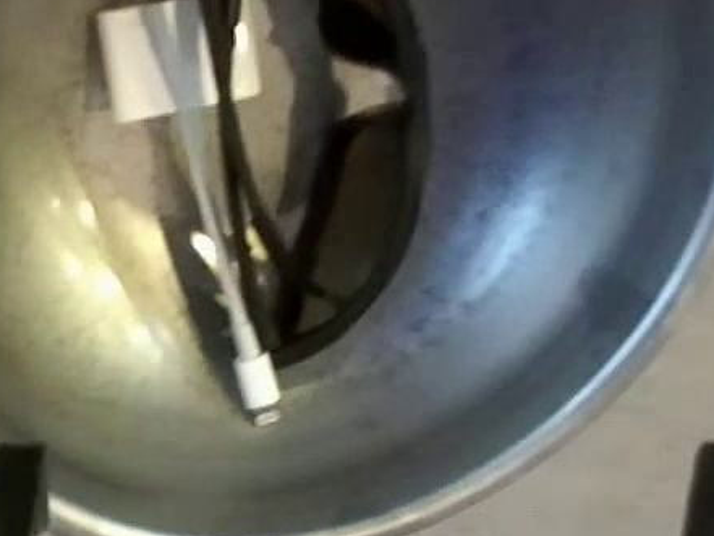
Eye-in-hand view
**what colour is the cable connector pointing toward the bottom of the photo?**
it's white with a silvery metal tip.

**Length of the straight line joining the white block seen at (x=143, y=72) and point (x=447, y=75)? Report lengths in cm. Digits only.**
8.5

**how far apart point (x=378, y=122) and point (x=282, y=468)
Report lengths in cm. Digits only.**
9.7

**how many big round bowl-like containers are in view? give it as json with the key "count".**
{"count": 1}

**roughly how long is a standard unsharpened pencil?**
it's about 19 cm long, or roughly 7.5 inches.

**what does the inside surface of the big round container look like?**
it's smooth and shiny, with blurry highlights and some darker smudgy patches.

